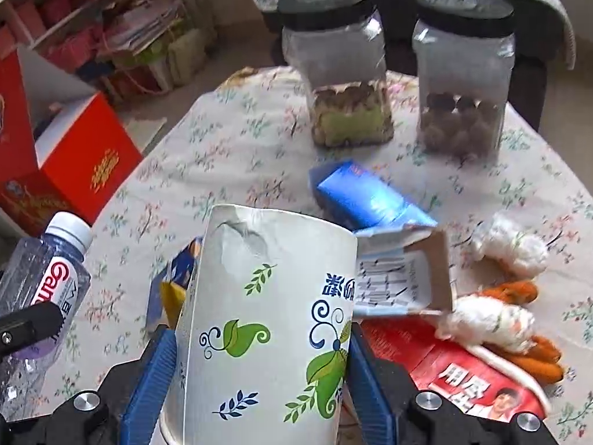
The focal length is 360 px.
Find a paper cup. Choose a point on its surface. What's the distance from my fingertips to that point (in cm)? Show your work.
Where the fingertips would meet: pixel (263, 343), depth ≈ 12.9 cm
Paper cup: pixel (251, 411), depth ≈ 9.2 cm
Ahead = object depth - fingertip depth = 9.2 - 12.9 = -3.7 cm
Right of the fingertips ≈ -0.3 cm
Down from the fingertips ≈ 1.0 cm
Distance = sqrt(ahead^2 + right^2 + down^2) = sqrt((-3.7)^2 + (-0.3)^2 + 1.0^2) = 3.8 cm
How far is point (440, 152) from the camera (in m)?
0.326
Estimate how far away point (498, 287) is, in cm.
22.2
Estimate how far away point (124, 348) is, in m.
0.310
